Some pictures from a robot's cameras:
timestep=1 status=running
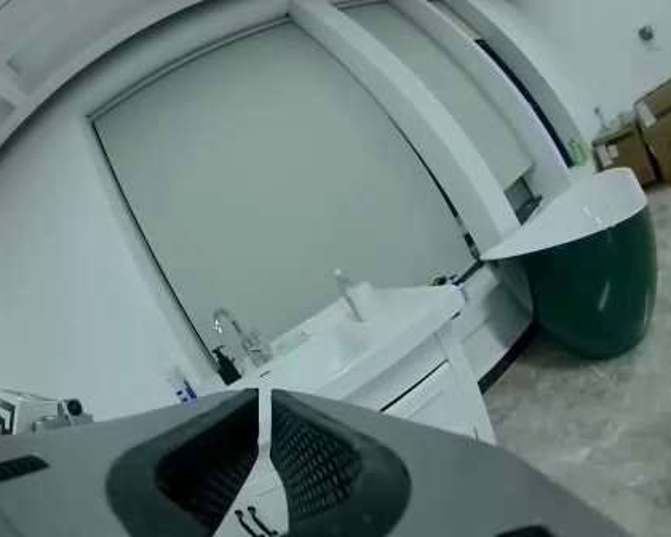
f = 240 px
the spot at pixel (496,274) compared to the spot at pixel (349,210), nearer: The spot at pixel (496,274).
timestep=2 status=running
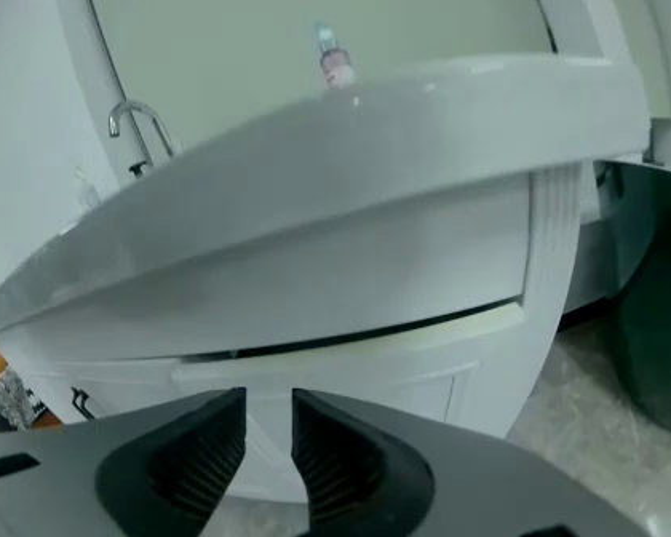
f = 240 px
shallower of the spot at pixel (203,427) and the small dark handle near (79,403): The spot at pixel (203,427).
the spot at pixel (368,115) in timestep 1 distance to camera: 1.350 m.
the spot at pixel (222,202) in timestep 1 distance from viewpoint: 1.075 m.
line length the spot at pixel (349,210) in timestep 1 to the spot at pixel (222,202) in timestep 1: 0.643 m.
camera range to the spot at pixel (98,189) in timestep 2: 0.466 m.
